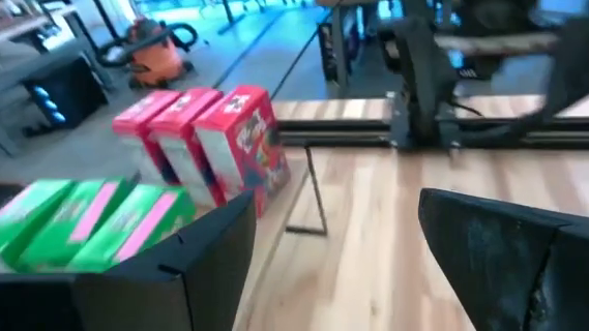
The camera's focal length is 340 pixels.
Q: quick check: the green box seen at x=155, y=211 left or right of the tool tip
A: From what I can see, left.
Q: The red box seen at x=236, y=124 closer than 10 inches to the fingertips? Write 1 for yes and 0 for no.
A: 1
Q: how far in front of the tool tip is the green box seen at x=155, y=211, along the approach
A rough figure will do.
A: The green box seen at x=155, y=211 is 4 inches ahead.
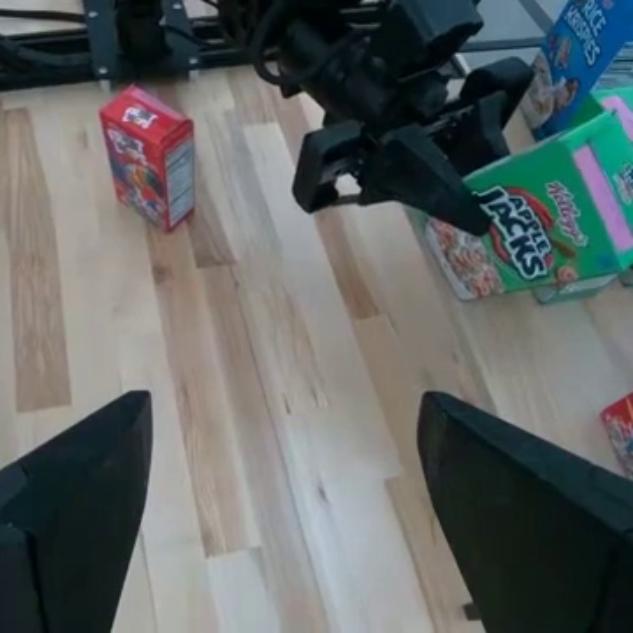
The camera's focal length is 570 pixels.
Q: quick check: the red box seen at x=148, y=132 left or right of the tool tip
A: From what I can see, left.
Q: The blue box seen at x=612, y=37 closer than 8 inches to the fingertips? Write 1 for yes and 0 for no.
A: 0
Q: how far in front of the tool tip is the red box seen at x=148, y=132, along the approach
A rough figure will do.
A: The red box seen at x=148, y=132 is 16 inches ahead.
